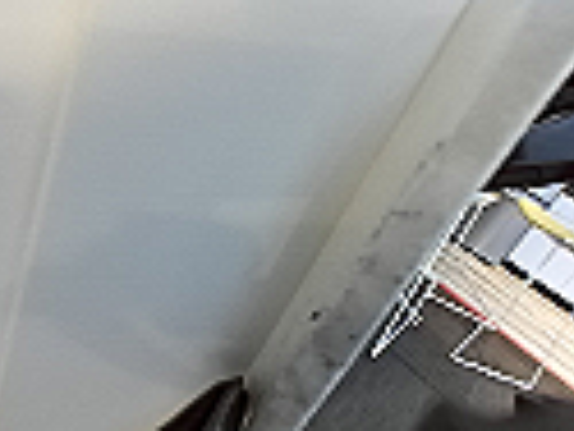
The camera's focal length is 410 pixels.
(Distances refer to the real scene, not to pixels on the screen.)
Q: What is the Euclidean distance between the spot at x=456, y=286 and the spot at x=525, y=318?
A: About 57 cm.
Q: What is the Euclidean distance between the spot at x=447, y=355 and the spot at x=502, y=281?
A: About 157 cm.
Q: What is the Euclidean distance between the spot at x=360, y=382 and the spot at x=516, y=369?
A: About 119 cm.
